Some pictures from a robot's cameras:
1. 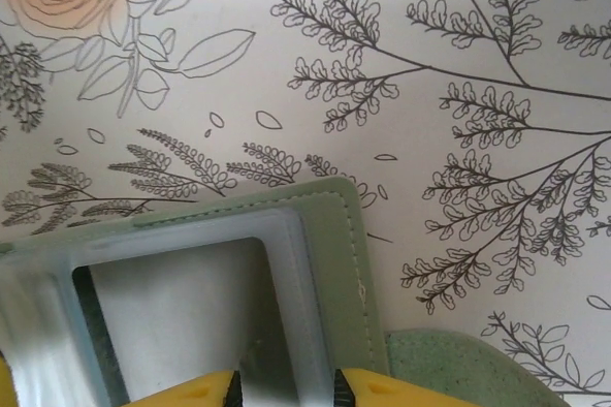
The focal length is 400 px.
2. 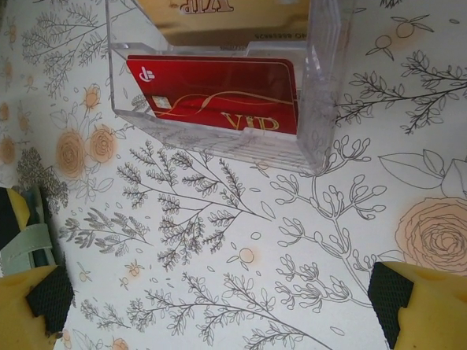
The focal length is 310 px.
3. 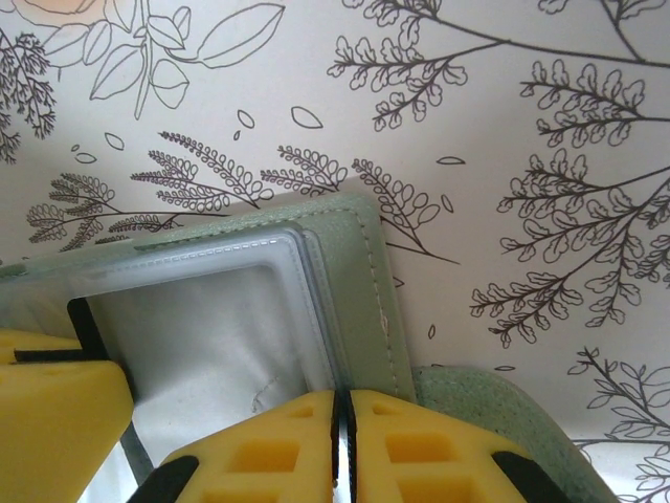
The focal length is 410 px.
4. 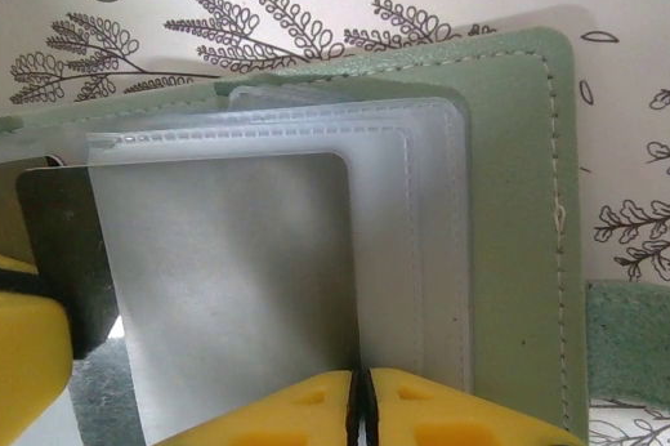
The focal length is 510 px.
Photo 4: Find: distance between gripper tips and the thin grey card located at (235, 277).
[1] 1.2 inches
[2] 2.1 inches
[1] 1.2 inches
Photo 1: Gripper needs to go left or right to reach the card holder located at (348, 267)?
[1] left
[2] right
[2] right
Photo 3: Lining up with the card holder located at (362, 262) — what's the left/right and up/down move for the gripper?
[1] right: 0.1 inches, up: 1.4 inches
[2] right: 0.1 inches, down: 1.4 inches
[1] right: 0.1 inches, up: 1.4 inches
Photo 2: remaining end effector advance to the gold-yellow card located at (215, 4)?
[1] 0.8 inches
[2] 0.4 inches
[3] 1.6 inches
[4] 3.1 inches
[4] 3.1 inches
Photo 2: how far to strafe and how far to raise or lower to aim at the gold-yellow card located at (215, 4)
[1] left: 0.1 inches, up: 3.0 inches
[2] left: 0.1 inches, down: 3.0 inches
[1] left: 0.1 inches, up: 3.0 inches
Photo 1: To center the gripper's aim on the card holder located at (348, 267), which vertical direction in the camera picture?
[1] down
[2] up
[2] up
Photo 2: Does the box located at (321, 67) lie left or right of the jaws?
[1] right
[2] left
[1] right
